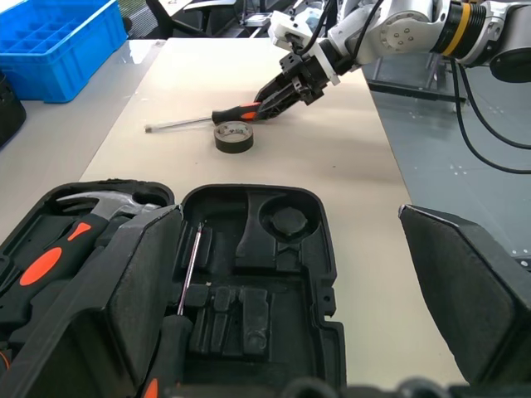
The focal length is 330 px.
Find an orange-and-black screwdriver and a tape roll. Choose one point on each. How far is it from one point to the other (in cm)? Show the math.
Orange-and-black screwdriver: pixel (246, 112), depth: about 46.2 cm
Tape roll: pixel (233, 136), depth: about 42.9 cm
Offset in the image plane: about 4.3 cm
Depth offset = 46.2 - 42.9 = 3.3 cm
Distance = sqrt(offset in the image plane^2 + depth offset^2) = sqrt(4.3^2 + 3.3^2) = 5.4 cm
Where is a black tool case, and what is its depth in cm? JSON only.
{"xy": [283, 300], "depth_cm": 26.8}
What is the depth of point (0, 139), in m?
0.437
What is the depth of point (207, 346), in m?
0.234
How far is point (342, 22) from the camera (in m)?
0.402
